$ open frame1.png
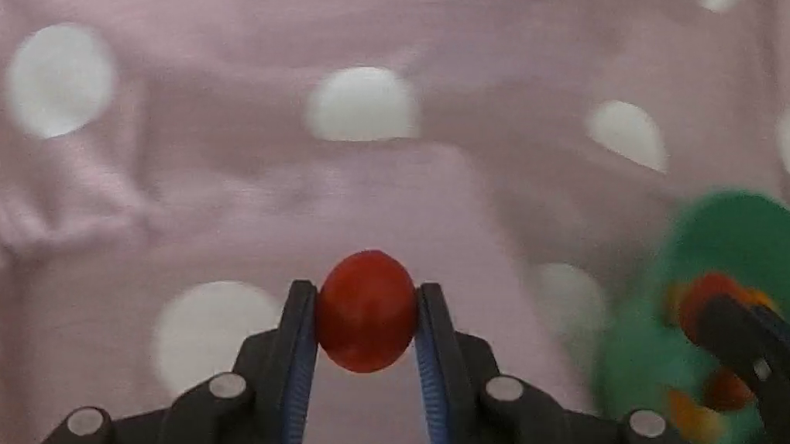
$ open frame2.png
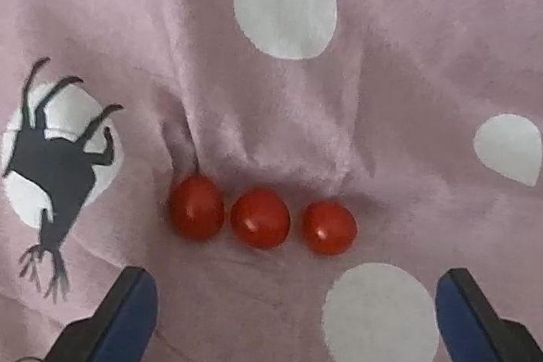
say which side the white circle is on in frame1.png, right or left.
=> left
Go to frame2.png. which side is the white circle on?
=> right
